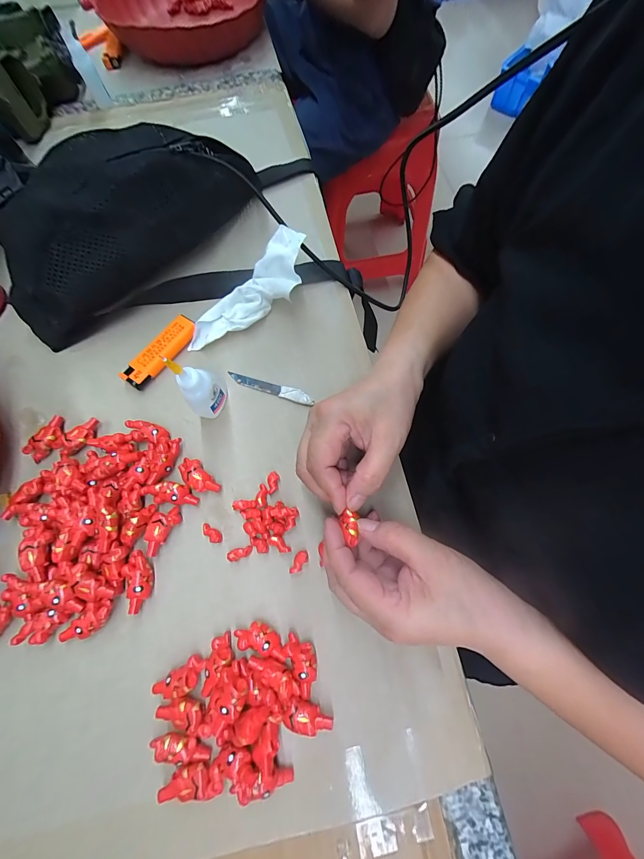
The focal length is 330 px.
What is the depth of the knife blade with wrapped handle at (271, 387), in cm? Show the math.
Edge pixels: (228, 373), (314, 402)
Real size ≈ 8.2 cm
Apparent size = √((314 - 228)² + (402 - 373)²) = 91 px
Distance = focal length × real size / apparent size = 330 × 8.2 / 91 = 29.7 cm
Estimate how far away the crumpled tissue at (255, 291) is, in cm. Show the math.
Edge pixels: (301, 233), (198, 350)
Real size ≈ 14.8 cm
Apparent size = √((301 - 198)² + (350 - 233)²) = 156 px
Distance = focal length × real size / apparent size = 330 × 14.8 / 156 = 31.3 cm
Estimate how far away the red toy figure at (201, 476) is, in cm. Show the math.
Edge pixels: (184, 457), (214, 492)
Real size ≈ 3.7 cm
Apparent size = √((214 - 184)² + (492 - 457)²) = 46 px
Distance = focal length × real size / apparent size = 330 × 3.7 / 46 = 26.5 cm
